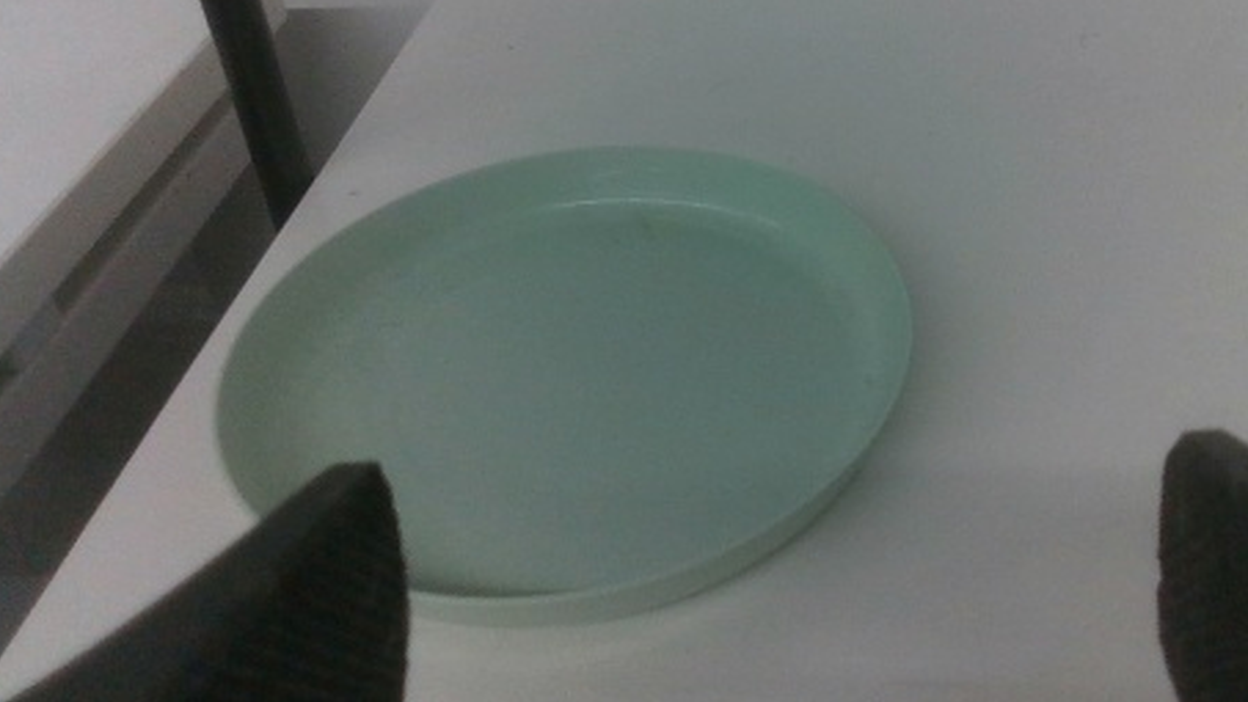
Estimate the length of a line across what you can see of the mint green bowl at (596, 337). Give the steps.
Actual size ≈ 18.3 cm
Edges: (225, 456), (908, 319)
Size in pixels = √((908 - 225)² + (456 - 319)²) = 697 px
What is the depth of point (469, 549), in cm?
29.9
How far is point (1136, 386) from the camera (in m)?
0.337
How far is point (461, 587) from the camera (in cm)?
29.0
